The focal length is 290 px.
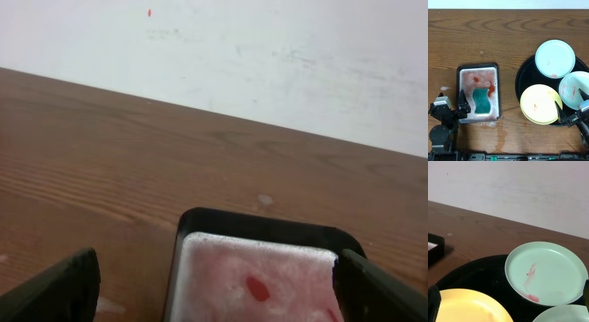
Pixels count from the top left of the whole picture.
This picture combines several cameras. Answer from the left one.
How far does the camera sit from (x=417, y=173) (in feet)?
1.759

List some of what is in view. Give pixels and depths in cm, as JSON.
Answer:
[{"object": "white wall", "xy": [287, 62], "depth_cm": 51.9}]

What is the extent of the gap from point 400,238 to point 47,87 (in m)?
0.643

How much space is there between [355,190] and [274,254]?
0.738 feet

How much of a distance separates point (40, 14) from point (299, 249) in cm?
57.3

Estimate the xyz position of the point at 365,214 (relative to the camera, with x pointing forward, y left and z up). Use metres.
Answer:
(0.402, -0.212, -0.074)

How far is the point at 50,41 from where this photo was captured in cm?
53.7

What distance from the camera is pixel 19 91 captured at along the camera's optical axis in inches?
20.60

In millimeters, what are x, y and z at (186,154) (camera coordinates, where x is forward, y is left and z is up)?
(446, 42, 9)

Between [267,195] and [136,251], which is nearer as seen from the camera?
[136,251]

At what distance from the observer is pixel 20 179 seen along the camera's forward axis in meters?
0.344

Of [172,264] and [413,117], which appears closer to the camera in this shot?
[172,264]

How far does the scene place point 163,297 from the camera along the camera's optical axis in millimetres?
255

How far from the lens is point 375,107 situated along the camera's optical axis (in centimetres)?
55.1

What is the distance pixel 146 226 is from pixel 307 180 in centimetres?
25.7

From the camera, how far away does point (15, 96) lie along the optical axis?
1.660 feet

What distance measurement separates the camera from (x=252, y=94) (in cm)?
55.8

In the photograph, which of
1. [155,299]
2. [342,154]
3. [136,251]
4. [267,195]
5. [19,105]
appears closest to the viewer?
[155,299]
